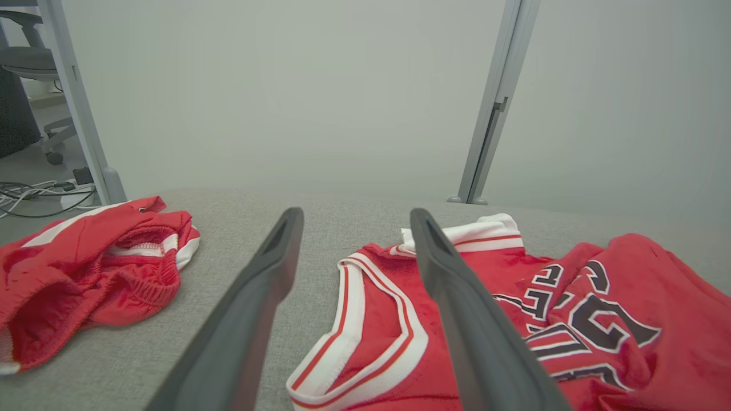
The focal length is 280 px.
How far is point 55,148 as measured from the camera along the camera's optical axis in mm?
1474

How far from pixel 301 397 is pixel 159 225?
0.755ft

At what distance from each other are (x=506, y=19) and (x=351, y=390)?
0.71 metres

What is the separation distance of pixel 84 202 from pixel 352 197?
1230 mm

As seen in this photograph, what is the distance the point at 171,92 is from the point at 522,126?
871mm

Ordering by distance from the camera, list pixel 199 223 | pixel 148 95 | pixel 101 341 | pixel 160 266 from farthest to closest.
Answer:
pixel 148 95, pixel 199 223, pixel 160 266, pixel 101 341

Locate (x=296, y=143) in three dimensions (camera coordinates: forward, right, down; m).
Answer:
(0.725, -0.175, -0.143)

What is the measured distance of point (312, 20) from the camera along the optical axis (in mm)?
590

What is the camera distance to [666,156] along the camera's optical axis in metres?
0.68

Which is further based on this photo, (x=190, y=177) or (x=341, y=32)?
(x=190, y=177)

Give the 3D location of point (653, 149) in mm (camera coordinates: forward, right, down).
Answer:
(677, 737, -126)

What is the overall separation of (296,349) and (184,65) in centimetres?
71.9

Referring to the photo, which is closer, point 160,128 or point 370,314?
point 370,314

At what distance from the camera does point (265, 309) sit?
6.9 cm

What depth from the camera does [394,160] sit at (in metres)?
0.73

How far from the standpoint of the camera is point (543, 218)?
0.41 m

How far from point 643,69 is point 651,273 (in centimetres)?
58.2

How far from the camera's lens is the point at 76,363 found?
18.6 centimetres

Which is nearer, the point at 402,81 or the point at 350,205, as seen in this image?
the point at 350,205

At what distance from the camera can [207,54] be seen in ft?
2.08

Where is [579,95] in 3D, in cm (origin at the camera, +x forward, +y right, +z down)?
(63.1, 50.1, -24.1)

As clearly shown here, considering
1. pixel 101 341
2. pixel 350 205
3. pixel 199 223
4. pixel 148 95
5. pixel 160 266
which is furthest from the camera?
pixel 148 95

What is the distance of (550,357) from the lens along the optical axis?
18.2 centimetres
